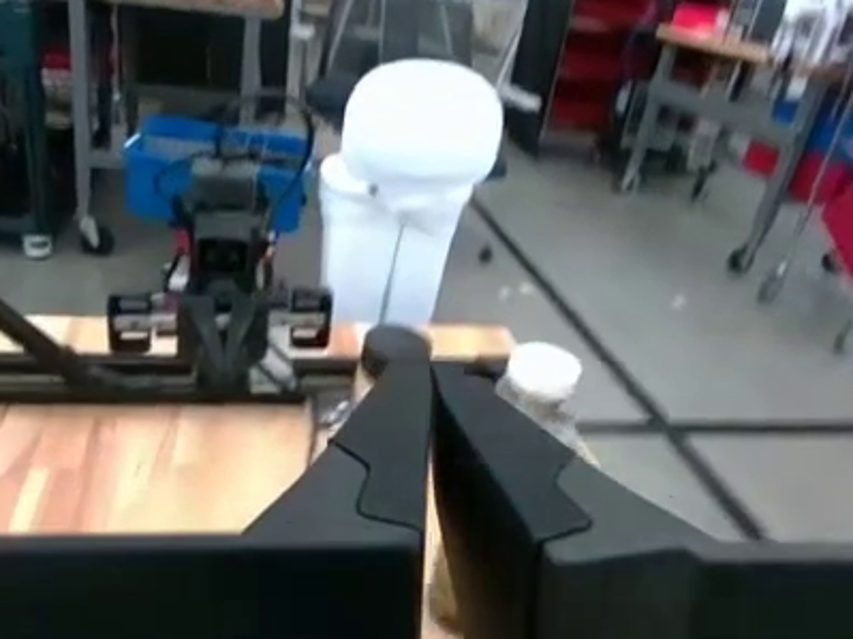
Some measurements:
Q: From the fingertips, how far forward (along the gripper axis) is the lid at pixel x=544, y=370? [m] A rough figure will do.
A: around 0.30 m
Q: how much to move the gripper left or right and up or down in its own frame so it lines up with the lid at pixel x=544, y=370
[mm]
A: 103 mm right / 158 mm down
